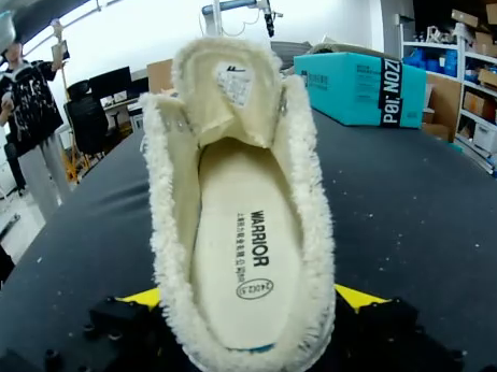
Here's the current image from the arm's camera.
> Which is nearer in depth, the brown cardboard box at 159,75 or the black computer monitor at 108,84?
The brown cardboard box
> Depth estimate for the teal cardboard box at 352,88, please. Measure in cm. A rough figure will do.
Roughly 35 centimetres
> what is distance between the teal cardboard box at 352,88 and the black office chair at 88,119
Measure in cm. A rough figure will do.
Roughly 245 centimetres
